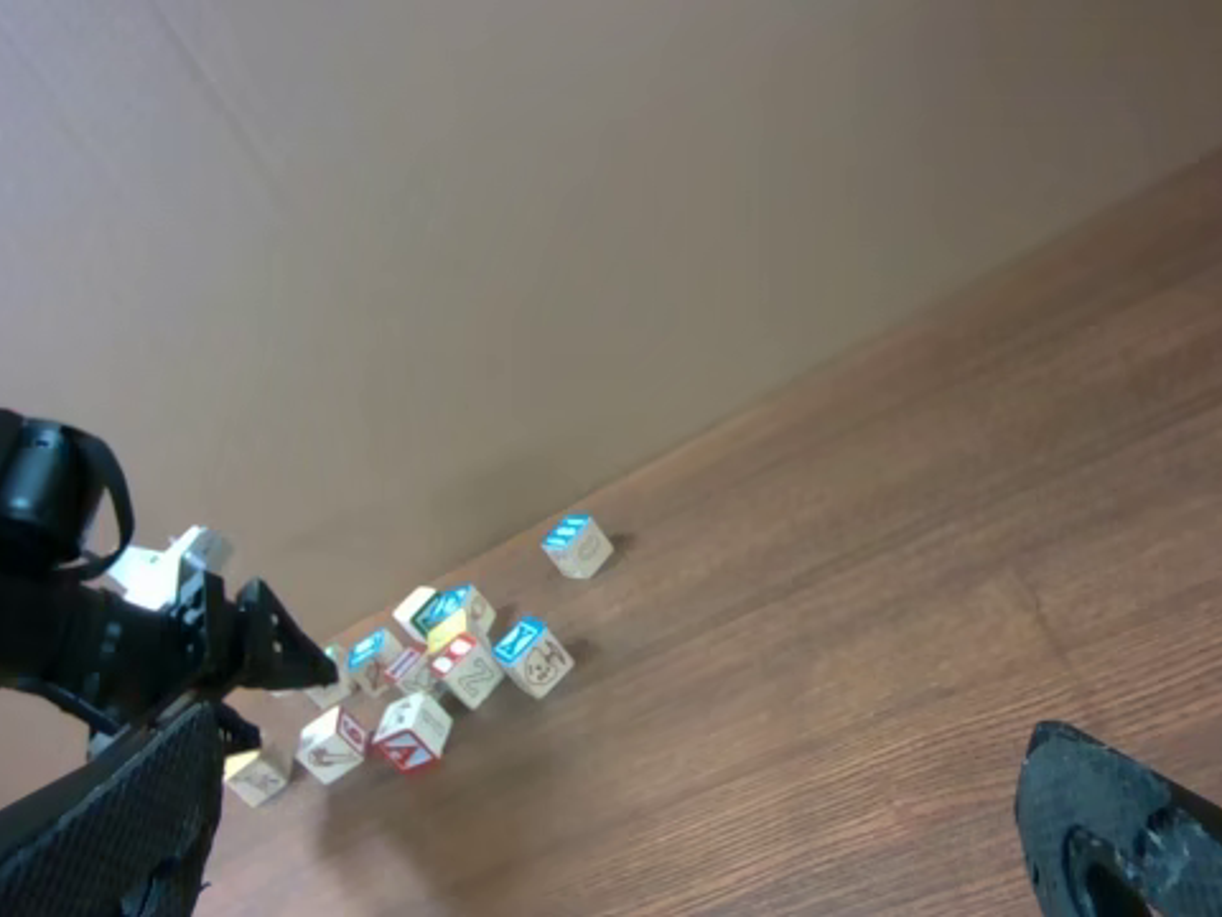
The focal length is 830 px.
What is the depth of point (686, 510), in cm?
54.6
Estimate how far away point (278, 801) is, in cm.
53.8
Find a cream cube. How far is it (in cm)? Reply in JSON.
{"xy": [462, 658], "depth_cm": 48.8}
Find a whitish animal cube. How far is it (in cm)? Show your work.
Pixel: (411, 737)
Edges: (390, 760), (439, 705)
Size in the image = sqrt((439 - 390)**2 + (760 - 705)**2) = 74 px
Physical size ~ 4.0 cm
Distance from the camera = focal length * physical size / size in the image = 830 * 4.0 / 74 = 44.9 cm
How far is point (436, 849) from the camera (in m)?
0.408
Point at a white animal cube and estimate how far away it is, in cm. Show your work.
Pixel: (535, 661)
Edges: (508, 632), (557, 680)
Size in the image = sqrt((557 - 508)**2 + (680 - 632)**2) = 69 px
Physical size ~ 3.9 cm
Distance from the camera = focal length * physical size / size in the image = 830 * 3.9 / 69 = 46.9 cm
